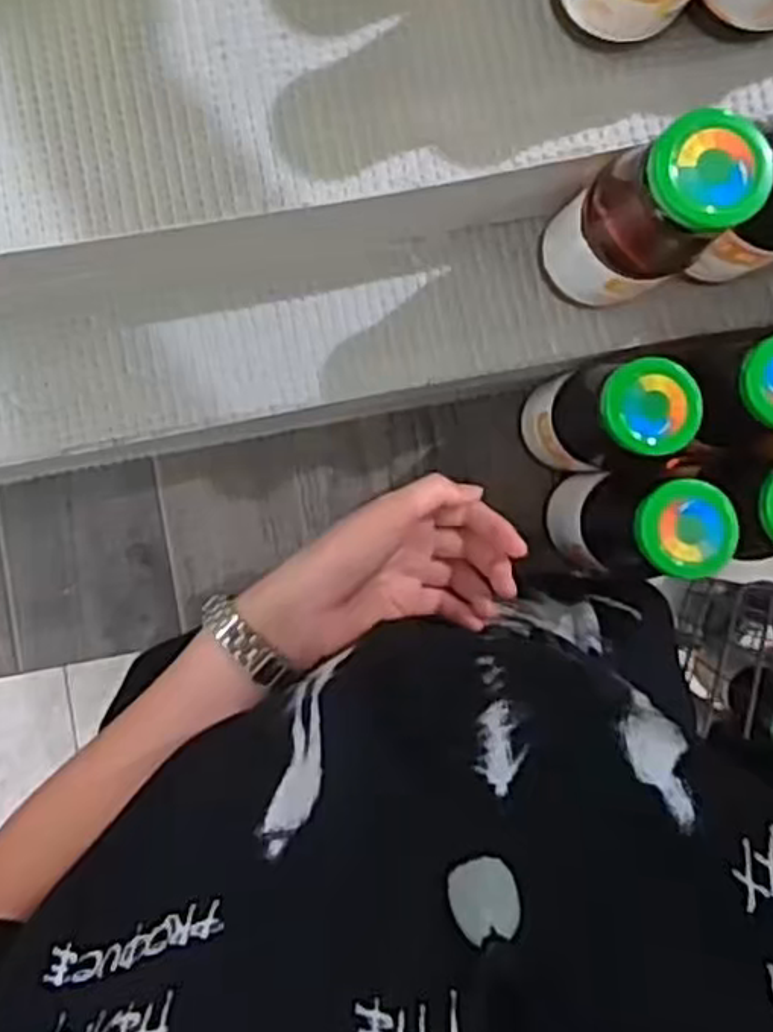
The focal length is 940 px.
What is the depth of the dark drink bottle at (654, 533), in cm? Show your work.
Endpoints: (544, 515), (740, 534)
True size: about 11.1 cm
Size in the image = sqrt((740 - 544)^2 + (534 - 515)^2) = 197 px
Depth = focal length * true size / size in the image = 940 * 11.1 / 197 = 53.0 cm
